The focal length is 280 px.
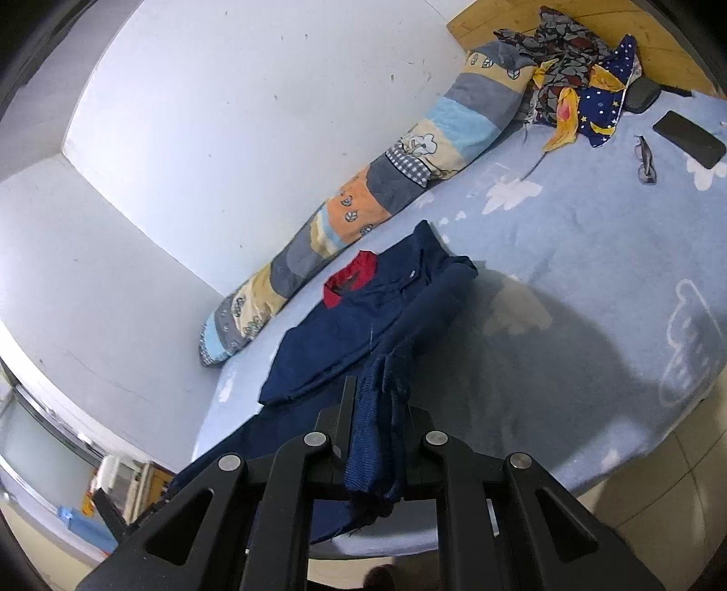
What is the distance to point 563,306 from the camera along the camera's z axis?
257mm

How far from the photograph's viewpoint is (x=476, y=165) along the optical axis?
1.998ft

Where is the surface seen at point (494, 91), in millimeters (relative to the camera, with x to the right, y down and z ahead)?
(320, -570, 494)

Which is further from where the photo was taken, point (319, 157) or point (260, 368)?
point (319, 157)

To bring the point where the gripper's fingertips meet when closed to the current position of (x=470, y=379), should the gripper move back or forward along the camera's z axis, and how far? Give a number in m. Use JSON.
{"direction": "forward", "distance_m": 0.169}

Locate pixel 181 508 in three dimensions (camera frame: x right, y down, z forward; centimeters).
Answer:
(-4.5, 4.7, 4.3)

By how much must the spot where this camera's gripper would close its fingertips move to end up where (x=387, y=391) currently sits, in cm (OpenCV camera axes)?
(0.6, -0.8, -3.2)

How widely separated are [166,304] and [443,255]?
136.3 cm

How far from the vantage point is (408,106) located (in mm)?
1014

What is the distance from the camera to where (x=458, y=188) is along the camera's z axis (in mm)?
601

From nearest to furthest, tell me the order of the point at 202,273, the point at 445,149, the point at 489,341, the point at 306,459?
the point at 306,459
the point at 489,341
the point at 445,149
the point at 202,273

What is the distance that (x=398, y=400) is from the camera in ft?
0.313

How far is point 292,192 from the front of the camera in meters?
1.231

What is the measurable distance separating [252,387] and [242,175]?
100.6 centimetres

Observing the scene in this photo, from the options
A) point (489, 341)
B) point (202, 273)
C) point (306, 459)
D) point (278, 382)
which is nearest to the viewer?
point (306, 459)

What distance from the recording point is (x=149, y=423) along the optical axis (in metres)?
0.773

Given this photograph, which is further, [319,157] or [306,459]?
[319,157]

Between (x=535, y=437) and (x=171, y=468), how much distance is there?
1.150 m

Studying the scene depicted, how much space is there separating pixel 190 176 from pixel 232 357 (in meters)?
0.953

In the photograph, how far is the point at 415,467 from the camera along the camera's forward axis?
0.228 ft

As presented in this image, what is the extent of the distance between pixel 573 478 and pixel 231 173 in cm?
152.6

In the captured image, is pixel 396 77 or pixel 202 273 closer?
pixel 396 77

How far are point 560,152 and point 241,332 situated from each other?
117.7 centimetres

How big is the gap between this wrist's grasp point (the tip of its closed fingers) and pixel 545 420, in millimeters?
195

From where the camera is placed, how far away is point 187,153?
3.324ft

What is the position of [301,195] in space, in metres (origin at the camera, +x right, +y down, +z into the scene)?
(-0.330, -0.569, 1.246)

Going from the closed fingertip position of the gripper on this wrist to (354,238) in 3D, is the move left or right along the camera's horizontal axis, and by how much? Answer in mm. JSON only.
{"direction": "left", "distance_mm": 48}
